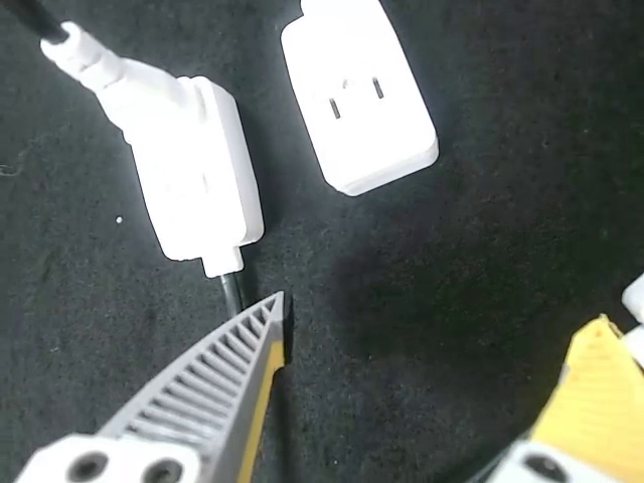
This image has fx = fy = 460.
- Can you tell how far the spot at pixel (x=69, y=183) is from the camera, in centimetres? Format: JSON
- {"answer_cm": 16.3}
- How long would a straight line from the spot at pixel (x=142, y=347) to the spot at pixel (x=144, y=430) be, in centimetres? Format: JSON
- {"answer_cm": 8.1}
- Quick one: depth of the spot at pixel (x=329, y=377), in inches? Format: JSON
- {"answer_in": 5.5}
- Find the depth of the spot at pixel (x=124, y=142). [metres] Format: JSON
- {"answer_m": 0.157}
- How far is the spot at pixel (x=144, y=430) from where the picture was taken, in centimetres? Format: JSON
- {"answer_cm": 8.0}
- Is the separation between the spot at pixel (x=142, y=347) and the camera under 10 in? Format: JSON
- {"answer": true}
